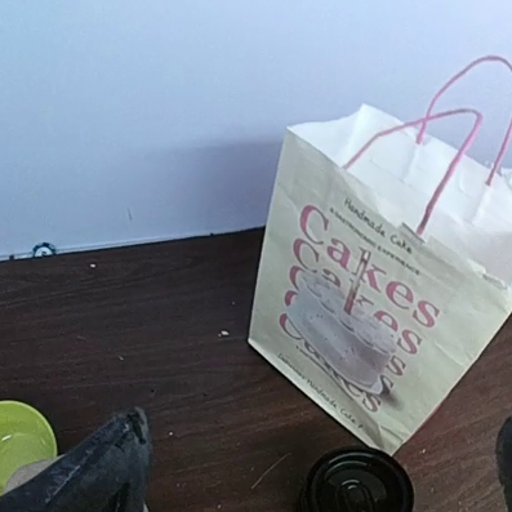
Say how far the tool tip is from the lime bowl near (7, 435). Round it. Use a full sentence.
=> The gap from the gripper tips to the lime bowl is around 41 cm.
